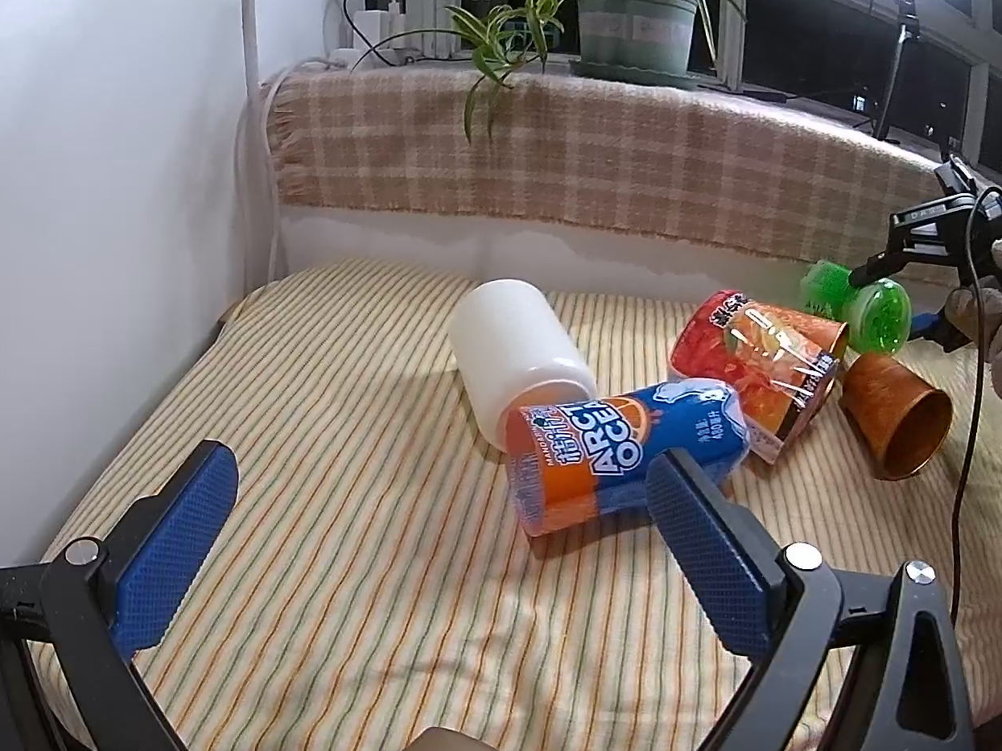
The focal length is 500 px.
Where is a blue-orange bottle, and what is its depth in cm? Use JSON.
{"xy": [621, 452], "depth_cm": 20.8}
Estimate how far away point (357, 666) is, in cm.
16.7
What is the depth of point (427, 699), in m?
0.15
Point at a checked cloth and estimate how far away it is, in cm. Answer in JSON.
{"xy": [597, 162], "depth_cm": 40.6}
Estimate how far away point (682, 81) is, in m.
0.43
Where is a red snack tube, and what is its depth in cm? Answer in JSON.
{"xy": [750, 364], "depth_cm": 24.5}
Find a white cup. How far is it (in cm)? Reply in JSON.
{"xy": [517, 356], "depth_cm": 26.4}
